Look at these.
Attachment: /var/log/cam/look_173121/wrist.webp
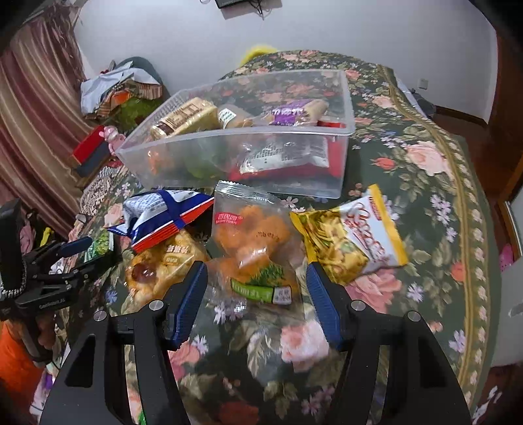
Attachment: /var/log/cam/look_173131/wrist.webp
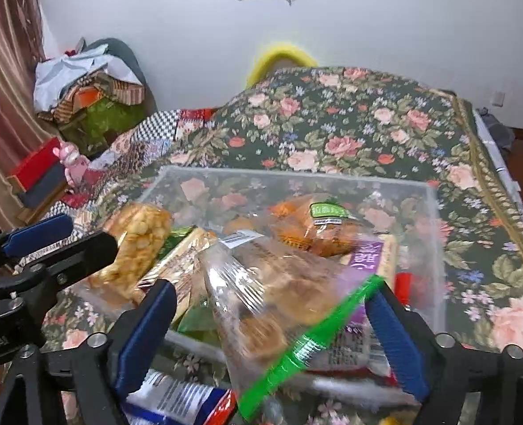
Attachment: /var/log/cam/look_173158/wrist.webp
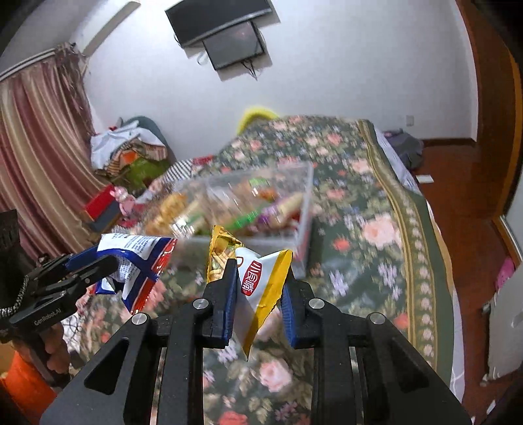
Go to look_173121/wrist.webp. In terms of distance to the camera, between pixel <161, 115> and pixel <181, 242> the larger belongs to pixel <161, 115>.
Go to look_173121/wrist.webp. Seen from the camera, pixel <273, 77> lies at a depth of 217 millimeters.
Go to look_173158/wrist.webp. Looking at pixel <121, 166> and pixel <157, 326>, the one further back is pixel <121, 166>.
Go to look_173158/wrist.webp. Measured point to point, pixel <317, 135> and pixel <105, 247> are 620 millimeters apart.
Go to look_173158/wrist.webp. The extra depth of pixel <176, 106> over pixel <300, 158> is 906 millimeters.
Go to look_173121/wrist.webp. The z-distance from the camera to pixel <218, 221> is 137 millimeters.
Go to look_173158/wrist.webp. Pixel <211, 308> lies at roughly 73 millimeters from the camera.
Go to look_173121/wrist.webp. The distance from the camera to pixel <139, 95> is 1194 millimeters.
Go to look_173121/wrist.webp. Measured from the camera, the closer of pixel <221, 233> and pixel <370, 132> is pixel <221, 233>.
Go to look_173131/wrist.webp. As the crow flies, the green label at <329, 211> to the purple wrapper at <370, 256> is 44 millimeters.
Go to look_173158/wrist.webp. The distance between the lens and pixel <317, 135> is 588 millimeters.
